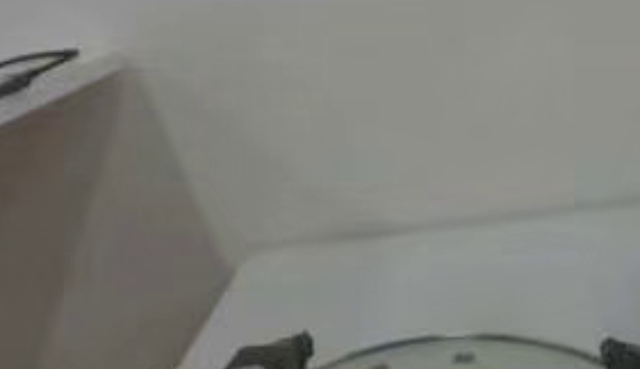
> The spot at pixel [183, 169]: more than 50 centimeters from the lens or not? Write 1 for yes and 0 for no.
1
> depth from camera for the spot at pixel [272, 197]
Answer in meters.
0.722
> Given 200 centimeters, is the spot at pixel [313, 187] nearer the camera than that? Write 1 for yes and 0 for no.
1
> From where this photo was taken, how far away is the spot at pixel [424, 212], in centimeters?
69.7
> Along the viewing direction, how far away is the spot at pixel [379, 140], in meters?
0.682
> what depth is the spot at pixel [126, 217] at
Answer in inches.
29.8
